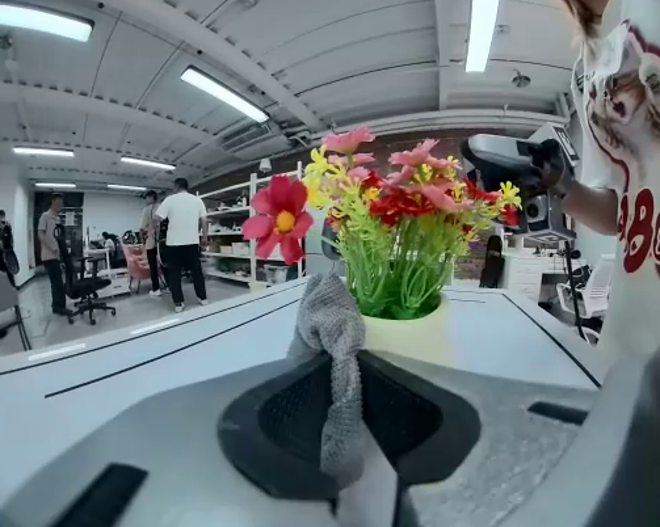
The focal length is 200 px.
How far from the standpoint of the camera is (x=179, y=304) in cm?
227.3

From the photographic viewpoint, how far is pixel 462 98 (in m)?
1.910

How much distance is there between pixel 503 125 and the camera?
184.8 centimetres

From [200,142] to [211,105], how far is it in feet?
3.582

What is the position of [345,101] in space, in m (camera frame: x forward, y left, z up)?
(2.408, -0.207, 2.392)

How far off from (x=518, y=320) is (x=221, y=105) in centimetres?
381.1

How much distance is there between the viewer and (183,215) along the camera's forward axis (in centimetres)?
209.7

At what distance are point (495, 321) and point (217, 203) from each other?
506.2 centimetres

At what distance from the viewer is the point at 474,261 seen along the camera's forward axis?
2447 millimetres

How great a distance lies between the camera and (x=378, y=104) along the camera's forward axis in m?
2.408

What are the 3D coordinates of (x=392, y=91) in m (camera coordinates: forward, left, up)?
(2.071, -0.830, 2.342)

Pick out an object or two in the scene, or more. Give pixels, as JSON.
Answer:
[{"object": "cream flower pot", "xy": [407, 332]}, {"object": "grey knitted cloth", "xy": [330, 349]}]

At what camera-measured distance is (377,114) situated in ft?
8.802

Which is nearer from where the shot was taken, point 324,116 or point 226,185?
point 324,116

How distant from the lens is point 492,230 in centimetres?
227.3

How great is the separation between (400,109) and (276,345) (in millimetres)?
3524

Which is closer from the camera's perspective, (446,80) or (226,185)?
(446,80)

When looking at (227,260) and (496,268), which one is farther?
(227,260)
